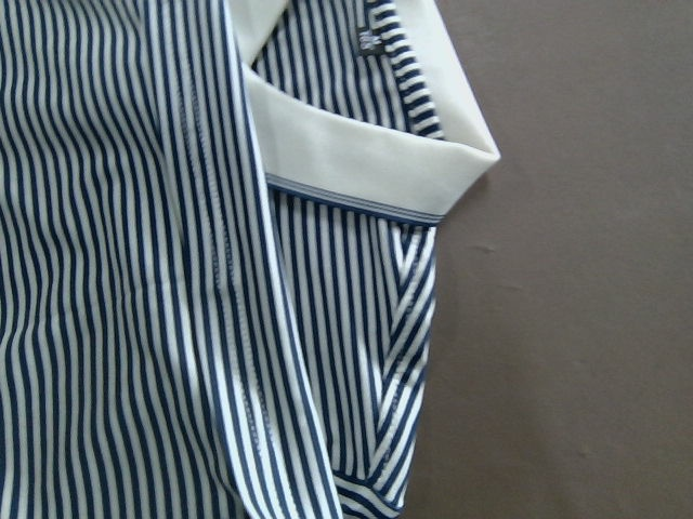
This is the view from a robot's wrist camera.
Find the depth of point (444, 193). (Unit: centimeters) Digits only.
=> 21.5
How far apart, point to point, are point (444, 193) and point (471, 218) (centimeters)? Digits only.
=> 1.9
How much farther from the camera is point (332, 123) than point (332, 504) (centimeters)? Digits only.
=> 3.4
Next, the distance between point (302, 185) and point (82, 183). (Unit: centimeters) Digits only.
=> 10.5
